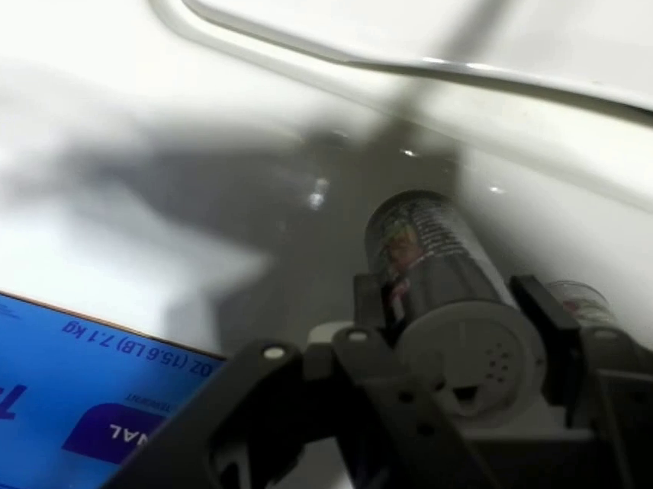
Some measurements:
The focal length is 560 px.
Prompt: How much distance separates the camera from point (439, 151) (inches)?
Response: About 9.4 inches.

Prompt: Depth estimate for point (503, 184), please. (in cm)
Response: About 24.2 centimeters.

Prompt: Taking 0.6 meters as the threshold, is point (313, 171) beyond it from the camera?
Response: No.

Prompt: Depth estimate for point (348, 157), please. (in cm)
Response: About 24.3 centimeters.

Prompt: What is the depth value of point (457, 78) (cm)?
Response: About 23.2 centimeters.

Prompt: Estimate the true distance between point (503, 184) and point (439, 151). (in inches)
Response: About 1.3 inches.

